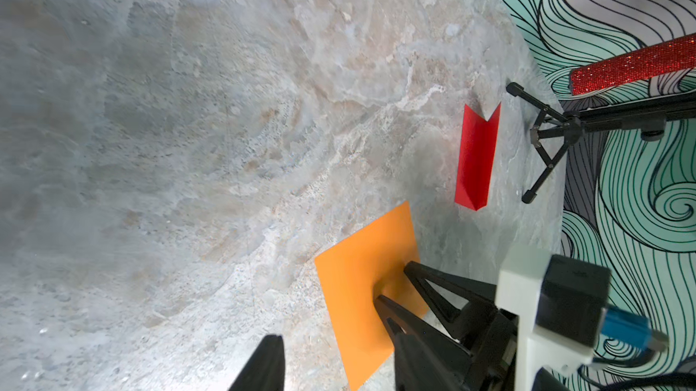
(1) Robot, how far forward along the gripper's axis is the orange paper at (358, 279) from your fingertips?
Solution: The fingertips would draw even with the orange paper at (358, 279) after a forward move of 11.1 cm.
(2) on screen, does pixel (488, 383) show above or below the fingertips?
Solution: In the image, pixel (488, 383) is below the fingertips.
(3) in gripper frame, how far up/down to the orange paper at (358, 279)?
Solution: The gripper's vertical error to the orange paper at (358, 279), expressed in its own frame, is 7.5 cm down.
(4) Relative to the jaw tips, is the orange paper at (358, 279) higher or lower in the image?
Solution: The orange paper at (358, 279) is higher in the image.
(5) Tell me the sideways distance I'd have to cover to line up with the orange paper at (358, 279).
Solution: The sideways correction needed to align the end effector with the orange paper at (358, 279) is 1.6 cm to the right.
